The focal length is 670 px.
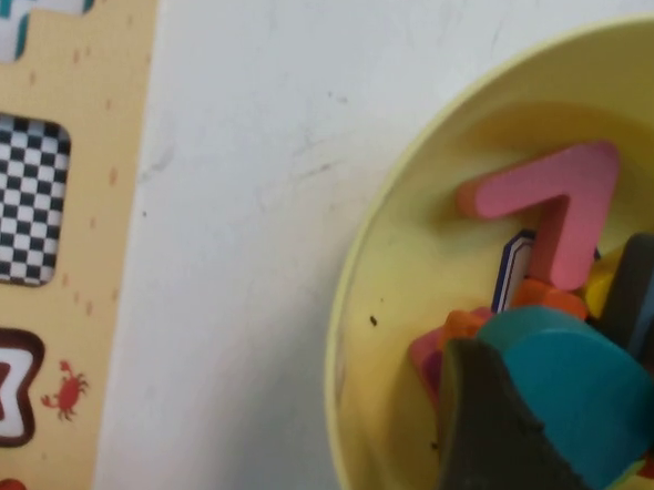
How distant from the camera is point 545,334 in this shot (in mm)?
108

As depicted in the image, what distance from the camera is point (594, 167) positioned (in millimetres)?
150

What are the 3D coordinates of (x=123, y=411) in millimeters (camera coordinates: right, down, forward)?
(-48, 40, 162)

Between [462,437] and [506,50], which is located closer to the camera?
[462,437]

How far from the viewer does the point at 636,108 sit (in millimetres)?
140

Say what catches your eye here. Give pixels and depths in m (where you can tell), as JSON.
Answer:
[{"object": "teal-green heart", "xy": [565, 381], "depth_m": 0.111}, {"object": "bowl", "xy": [349, 344]}]

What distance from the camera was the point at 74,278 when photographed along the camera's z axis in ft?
0.502

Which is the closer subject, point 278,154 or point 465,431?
point 465,431

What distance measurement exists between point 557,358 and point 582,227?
0.051 m

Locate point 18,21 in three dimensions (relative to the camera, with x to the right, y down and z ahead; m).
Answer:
(-0.067, -0.049, 0.149)

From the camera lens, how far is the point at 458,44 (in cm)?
16.3

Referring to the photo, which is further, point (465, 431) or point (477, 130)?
point (477, 130)

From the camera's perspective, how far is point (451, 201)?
0.156m

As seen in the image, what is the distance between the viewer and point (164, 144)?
158 millimetres

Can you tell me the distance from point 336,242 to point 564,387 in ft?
0.226

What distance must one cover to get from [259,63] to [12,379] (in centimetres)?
9.1

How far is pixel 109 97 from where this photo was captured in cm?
15.1
